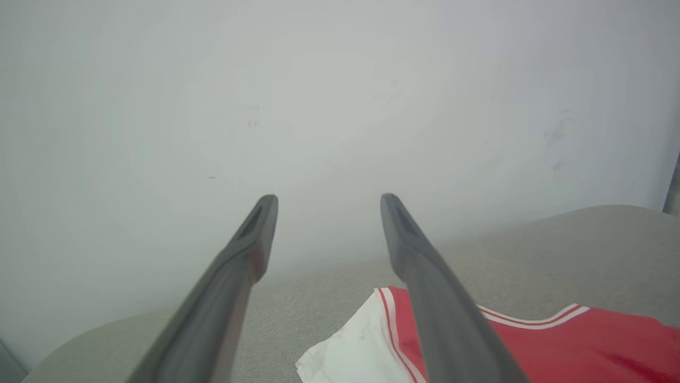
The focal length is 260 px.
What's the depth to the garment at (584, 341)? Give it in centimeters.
about 22.7 centimeters
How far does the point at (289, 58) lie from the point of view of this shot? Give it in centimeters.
about 49.9 centimeters
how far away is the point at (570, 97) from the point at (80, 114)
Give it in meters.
about 1.082 meters
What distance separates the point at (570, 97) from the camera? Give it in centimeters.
about 63.5 centimeters
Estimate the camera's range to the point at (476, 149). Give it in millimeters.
about 625 millimeters
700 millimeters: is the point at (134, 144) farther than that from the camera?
no
